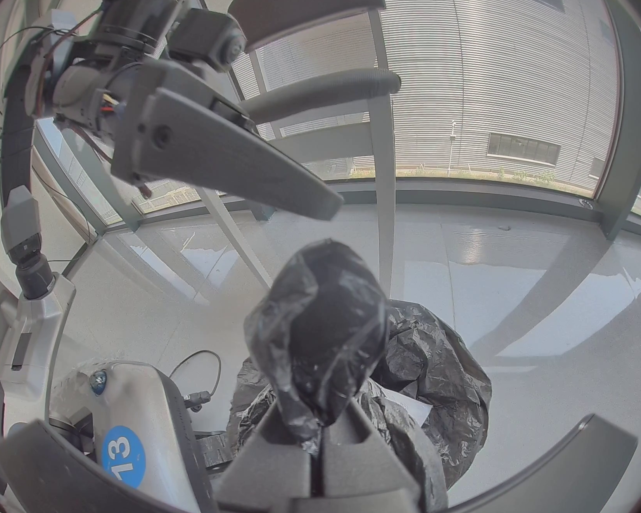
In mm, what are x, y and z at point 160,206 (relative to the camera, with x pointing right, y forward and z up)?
(-1171, 1202, 381)

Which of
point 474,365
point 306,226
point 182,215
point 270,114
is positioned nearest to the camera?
point 474,365

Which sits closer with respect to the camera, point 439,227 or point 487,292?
point 487,292

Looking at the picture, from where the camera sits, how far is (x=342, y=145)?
0.229 m

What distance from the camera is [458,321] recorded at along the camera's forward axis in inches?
15.32

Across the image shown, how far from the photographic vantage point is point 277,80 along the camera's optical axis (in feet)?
1.625

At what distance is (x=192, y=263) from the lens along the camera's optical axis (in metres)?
0.762

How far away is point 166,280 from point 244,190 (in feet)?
3.091

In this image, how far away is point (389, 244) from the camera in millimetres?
326

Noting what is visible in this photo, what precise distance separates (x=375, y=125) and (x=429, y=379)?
269 millimetres

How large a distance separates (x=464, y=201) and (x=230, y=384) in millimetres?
908

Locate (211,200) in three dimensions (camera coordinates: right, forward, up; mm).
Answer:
(-211, 351, 111)

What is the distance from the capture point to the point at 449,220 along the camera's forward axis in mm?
597

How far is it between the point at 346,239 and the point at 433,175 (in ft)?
1.371

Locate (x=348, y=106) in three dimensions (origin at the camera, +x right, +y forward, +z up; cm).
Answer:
(3.4, 19.6, 17.1)

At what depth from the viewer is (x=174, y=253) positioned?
0.853 m

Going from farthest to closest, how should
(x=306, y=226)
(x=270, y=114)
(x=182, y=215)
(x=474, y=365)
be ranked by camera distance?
(x=182, y=215) > (x=306, y=226) > (x=270, y=114) > (x=474, y=365)

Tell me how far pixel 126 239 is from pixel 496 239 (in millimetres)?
2288

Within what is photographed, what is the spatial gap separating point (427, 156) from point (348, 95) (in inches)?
24.30

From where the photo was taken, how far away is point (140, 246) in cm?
103.8

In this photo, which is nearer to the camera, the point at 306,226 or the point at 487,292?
the point at 487,292

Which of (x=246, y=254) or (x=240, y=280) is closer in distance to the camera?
(x=246, y=254)

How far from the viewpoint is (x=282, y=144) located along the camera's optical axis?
240mm
